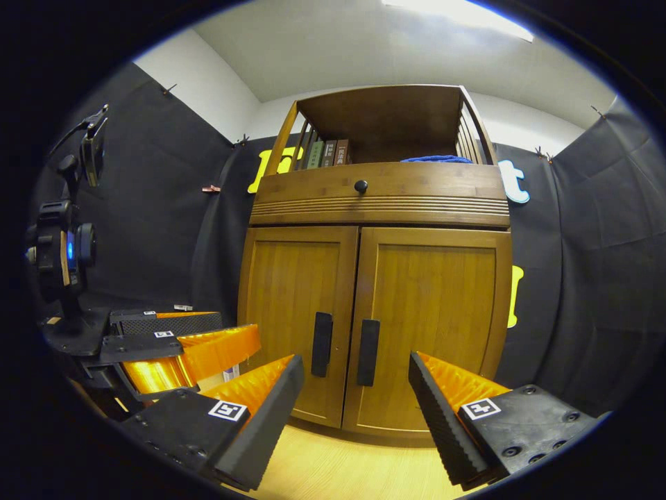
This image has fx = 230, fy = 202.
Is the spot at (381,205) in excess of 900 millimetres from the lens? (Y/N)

N

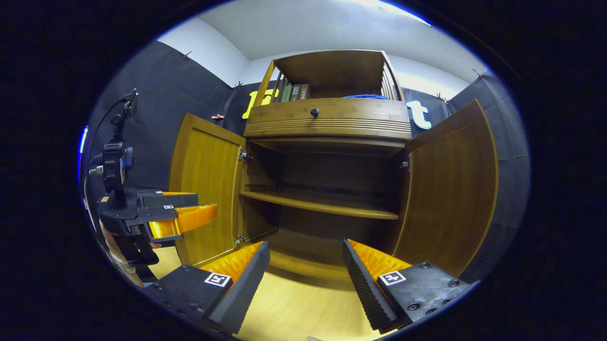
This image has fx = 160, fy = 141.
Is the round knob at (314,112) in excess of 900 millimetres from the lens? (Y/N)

N

